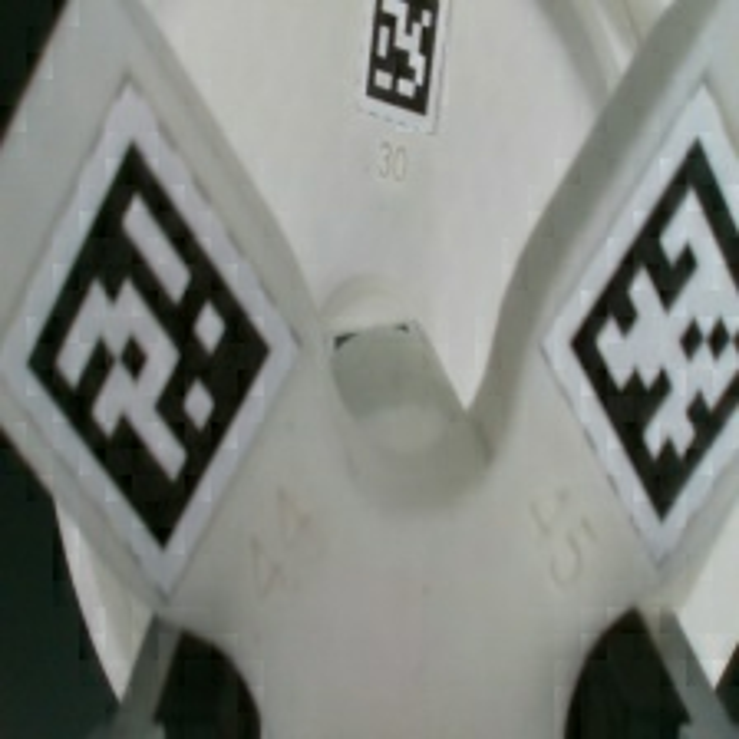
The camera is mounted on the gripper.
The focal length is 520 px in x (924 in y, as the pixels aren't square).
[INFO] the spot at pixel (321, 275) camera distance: 0.170 m
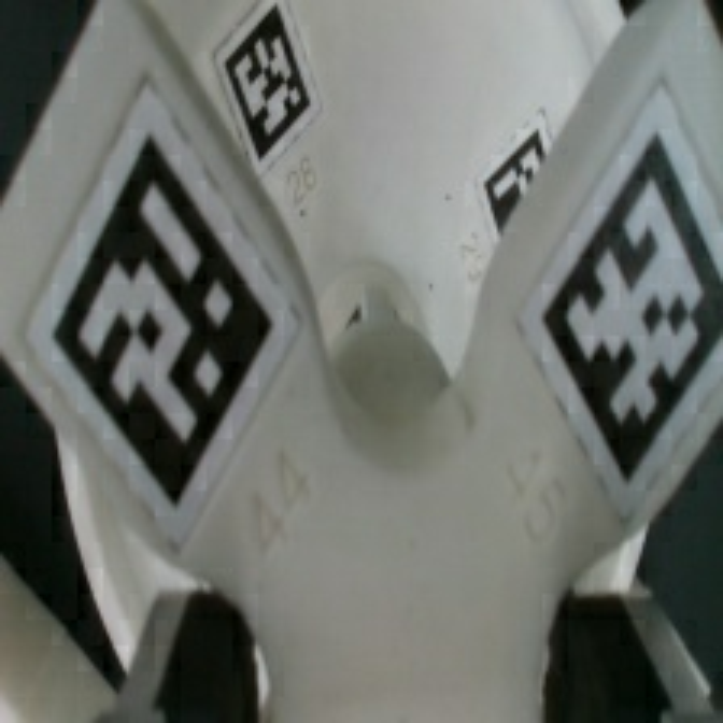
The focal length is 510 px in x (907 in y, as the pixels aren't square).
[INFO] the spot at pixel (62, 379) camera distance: 0.060 m
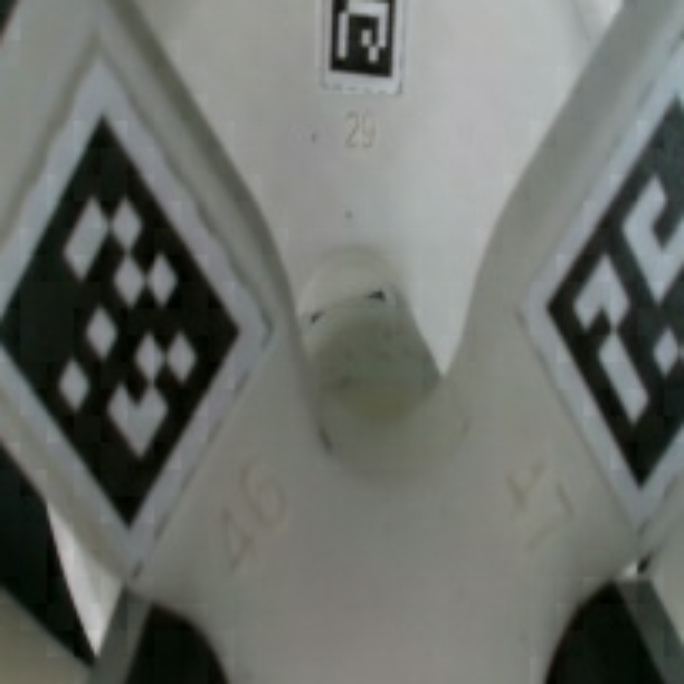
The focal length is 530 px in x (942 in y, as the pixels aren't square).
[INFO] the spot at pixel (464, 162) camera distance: 0.169 m
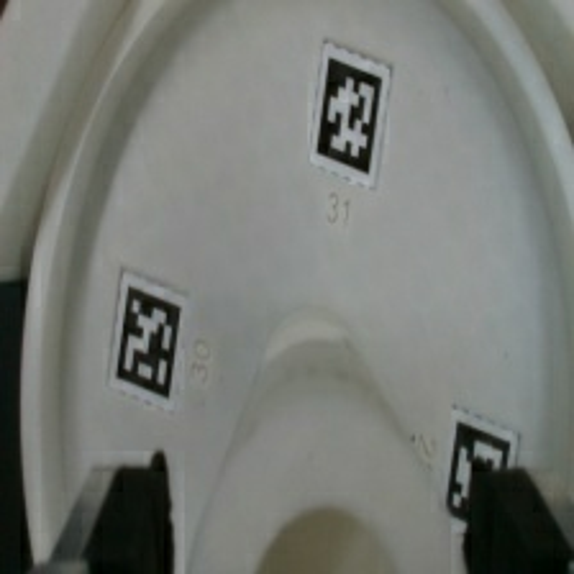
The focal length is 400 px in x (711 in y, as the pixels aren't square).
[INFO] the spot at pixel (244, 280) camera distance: 0.150 m
